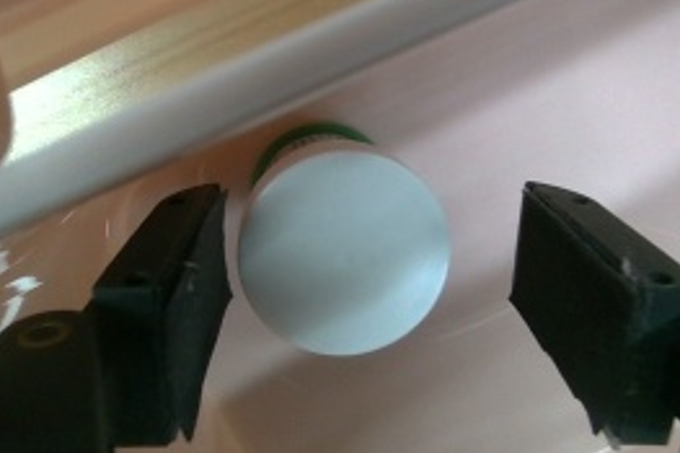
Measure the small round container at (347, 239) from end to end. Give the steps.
Physical span ≈ 3.4 cm
Edge pixels: (256, 186), (425, 313)
Span in the image = √((425 − 256)² + (313 − 186)²) = 211 px
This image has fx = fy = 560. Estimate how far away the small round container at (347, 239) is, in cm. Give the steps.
Depth = focal length × physical span / span in the image = 560 × 3.4 / 211 = 9.0 cm
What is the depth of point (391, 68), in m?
0.151
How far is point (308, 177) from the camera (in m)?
0.086
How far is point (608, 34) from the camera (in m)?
0.155
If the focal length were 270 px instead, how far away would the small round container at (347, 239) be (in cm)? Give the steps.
Depth = focal length × physical span / span in the image = 270 × 3.4 / 211 = 4.4 cm
